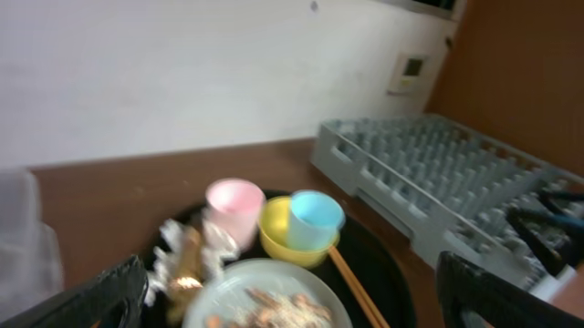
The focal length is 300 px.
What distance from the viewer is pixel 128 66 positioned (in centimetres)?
52.0

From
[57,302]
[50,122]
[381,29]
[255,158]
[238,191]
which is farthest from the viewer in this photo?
[381,29]

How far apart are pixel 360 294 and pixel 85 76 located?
56.3 cm

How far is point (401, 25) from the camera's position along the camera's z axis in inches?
32.26

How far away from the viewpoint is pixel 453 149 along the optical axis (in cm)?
84.7

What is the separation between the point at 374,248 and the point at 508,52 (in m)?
0.76

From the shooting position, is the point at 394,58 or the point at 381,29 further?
the point at 394,58

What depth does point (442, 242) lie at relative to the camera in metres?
0.48

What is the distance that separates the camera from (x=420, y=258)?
521 mm

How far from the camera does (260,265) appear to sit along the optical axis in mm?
415

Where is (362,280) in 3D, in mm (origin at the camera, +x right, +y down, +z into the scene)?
(106, 174, 448)

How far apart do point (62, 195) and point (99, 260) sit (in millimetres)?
172

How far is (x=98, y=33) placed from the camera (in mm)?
472

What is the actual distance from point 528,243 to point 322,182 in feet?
1.34

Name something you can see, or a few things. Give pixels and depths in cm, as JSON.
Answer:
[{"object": "plate", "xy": [228, 305], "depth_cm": 36.7}]

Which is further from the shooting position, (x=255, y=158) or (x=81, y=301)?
(x=255, y=158)

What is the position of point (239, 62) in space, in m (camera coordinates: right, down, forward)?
(-0.114, -0.219, 0.627)

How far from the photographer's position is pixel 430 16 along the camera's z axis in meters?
0.86
